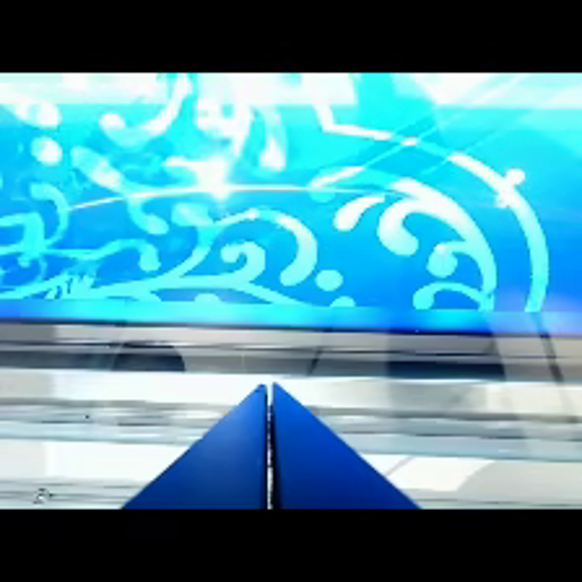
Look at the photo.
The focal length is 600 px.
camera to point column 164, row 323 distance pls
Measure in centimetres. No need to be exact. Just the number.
32
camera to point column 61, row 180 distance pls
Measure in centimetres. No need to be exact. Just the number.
26
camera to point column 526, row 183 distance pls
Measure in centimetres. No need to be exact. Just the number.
25
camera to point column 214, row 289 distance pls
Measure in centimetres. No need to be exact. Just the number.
30
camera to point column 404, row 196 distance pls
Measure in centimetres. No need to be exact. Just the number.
26
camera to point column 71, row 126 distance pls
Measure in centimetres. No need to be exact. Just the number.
25
